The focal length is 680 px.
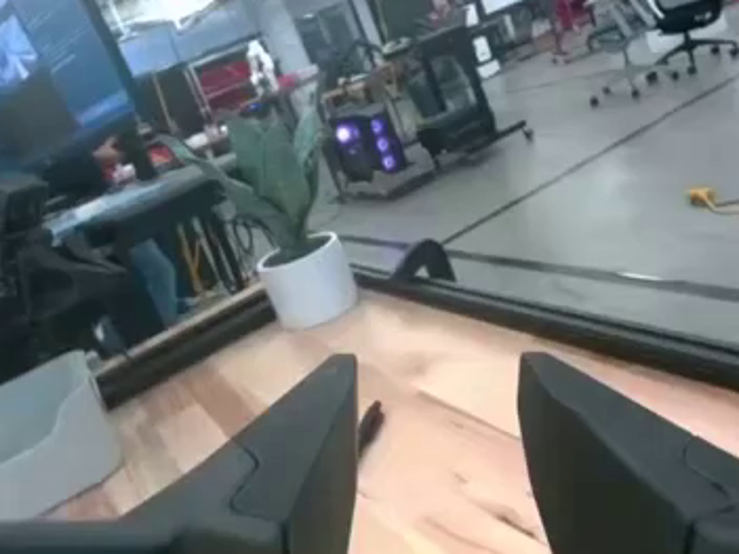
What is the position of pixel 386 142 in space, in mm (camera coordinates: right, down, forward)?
(113, -893, 4512)

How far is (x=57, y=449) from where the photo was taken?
1.818ft

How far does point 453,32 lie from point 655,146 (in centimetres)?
148.3

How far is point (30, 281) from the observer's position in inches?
22.02

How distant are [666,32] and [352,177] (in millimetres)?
2355

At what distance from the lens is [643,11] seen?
192.18 inches

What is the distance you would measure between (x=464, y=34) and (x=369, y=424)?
4.306m

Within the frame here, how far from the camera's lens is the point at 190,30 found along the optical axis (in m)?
4.700

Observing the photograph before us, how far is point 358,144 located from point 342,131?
0.154 metres

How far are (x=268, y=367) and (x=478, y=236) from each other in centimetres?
290.2

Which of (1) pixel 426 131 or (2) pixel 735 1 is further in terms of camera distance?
(2) pixel 735 1

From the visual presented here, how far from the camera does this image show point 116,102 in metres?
1.014

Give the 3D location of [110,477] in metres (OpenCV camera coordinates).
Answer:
(-0.219, 0.169, 0.582)

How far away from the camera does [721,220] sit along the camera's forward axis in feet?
8.737

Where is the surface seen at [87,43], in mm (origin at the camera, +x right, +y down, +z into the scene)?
(-415, -344, 996)

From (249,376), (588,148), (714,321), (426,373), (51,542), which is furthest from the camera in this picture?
(588,148)

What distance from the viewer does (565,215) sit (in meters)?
3.304

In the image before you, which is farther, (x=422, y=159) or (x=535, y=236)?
(x=422, y=159)

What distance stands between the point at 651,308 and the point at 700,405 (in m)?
2.004

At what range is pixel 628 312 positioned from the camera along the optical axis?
2.273 meters

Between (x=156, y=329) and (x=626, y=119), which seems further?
(x=626, y=119)

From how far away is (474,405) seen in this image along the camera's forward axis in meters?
0.473

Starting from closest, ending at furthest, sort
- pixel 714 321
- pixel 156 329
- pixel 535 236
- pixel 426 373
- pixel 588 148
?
pixel 426 373
pixel 156 329
pixel 714 321
pixel 535 236
pixel 588 148
